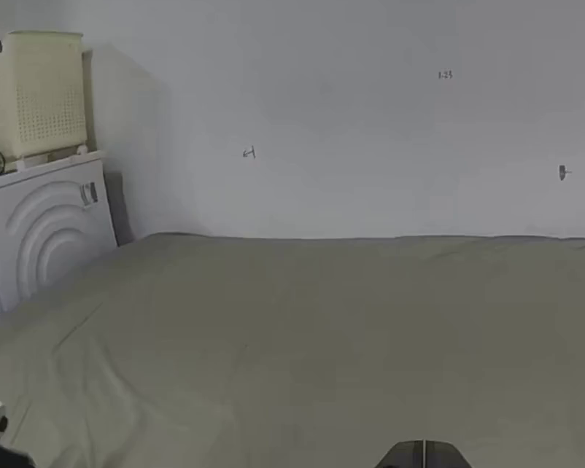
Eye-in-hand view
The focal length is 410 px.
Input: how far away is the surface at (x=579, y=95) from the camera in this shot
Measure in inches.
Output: 35.8 in
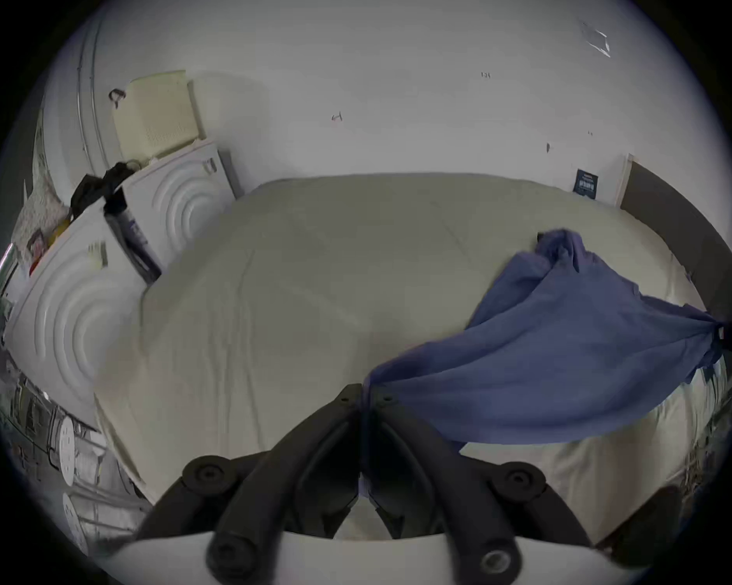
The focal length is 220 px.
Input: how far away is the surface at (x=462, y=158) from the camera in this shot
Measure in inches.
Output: 31.5 in
